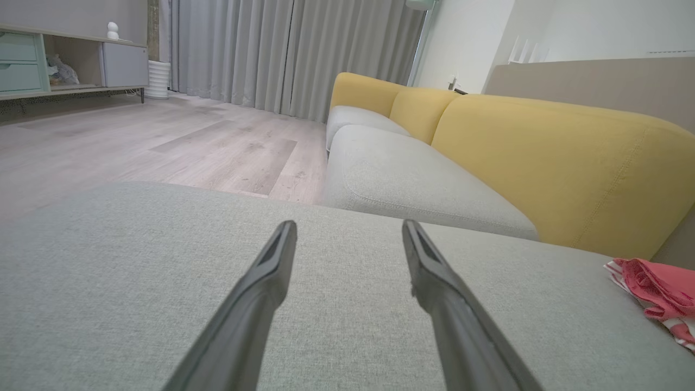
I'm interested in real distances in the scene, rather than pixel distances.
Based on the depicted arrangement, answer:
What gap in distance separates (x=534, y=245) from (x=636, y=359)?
10.32 inches

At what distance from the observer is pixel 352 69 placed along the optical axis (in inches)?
129.06

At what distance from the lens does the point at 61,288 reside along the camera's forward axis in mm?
193

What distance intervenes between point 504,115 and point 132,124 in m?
2.211

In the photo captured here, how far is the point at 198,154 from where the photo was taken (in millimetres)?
1516

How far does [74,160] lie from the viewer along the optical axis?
1.126 metres

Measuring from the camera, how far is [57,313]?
17.4 cm

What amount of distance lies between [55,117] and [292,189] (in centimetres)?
161.9

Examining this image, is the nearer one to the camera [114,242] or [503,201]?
[114,242]

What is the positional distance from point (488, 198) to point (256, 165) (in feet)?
4.148

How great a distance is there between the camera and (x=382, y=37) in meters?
3.166

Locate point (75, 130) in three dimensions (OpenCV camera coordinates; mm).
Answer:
(-1536, -431, 1425)

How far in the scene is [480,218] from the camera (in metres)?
0.646

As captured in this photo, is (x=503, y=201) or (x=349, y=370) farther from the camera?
(x=503, y=201)

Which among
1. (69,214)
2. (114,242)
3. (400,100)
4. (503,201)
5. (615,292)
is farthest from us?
(400,100)

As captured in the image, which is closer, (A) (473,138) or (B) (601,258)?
(B) (601,258)

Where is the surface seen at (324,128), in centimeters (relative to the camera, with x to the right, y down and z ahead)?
(-26.2, -92.8, 313.9)

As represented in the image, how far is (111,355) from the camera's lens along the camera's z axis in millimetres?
159

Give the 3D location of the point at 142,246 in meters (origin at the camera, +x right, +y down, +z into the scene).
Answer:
(-0.198, 0.039, 0.252)

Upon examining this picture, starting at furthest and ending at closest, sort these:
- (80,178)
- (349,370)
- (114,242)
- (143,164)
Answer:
1. (143,164)
2. (80,178)
3. (114,242)
4. (349,370)

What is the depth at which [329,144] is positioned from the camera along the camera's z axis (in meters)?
1.806

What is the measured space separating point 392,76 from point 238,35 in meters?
1.913

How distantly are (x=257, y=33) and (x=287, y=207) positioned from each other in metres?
3.478
